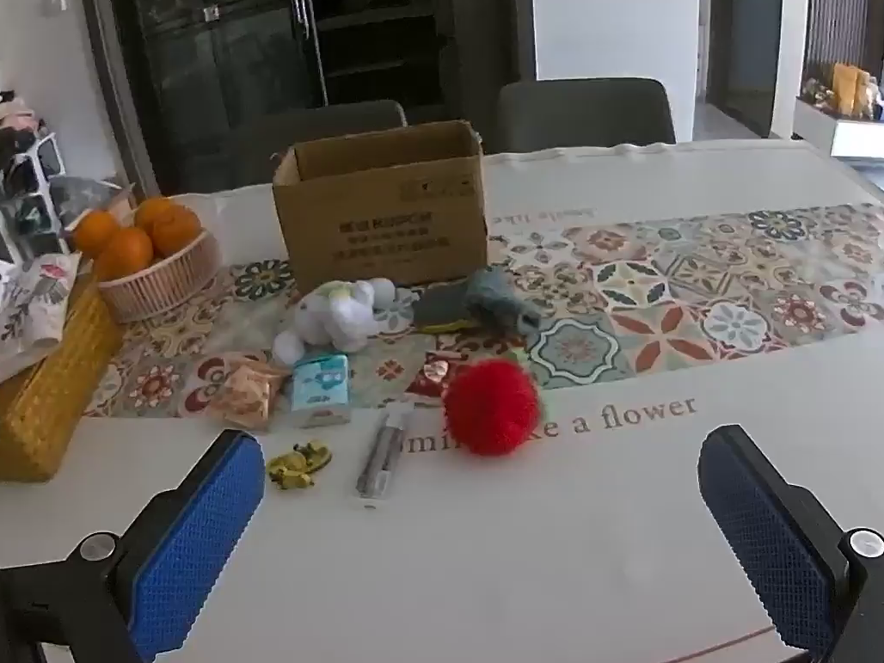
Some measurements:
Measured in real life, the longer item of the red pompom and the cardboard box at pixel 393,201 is the cardboard box.
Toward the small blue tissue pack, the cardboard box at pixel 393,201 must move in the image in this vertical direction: down.
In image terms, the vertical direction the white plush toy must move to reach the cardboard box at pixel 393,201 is up.
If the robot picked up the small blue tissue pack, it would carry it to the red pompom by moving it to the right in the frame.
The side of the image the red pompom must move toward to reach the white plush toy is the left.
